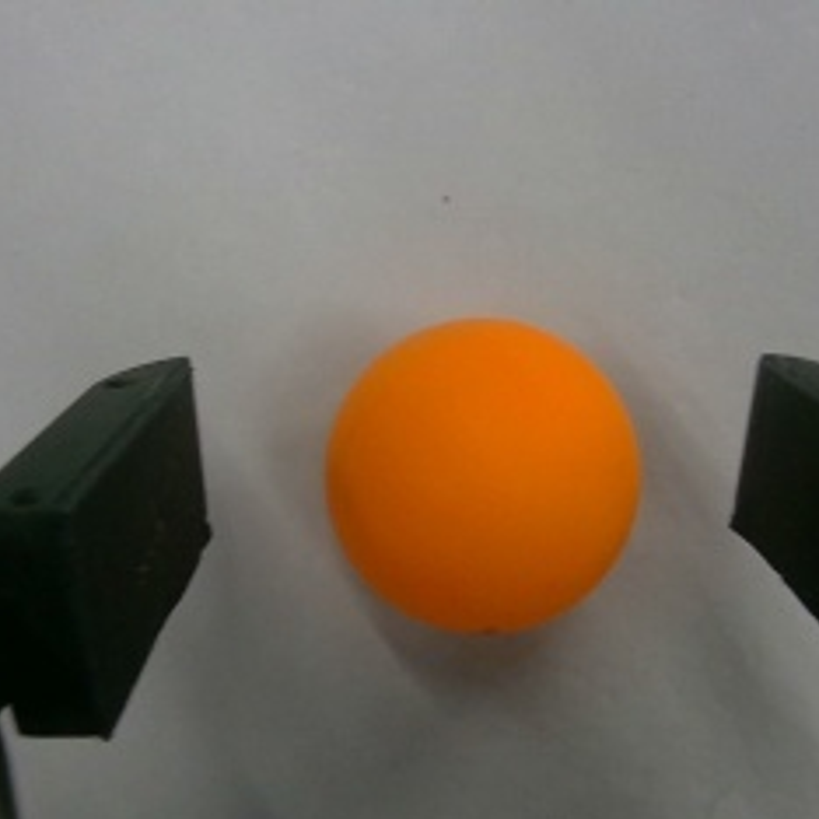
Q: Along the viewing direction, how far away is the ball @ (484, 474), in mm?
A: Measured from the camera, the ball @ (484, 474) is 87 mm away.
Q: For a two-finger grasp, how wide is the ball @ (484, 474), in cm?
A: A grasp on the ball @ (484, 474) requires a jaw opening of about 3.9 cm.
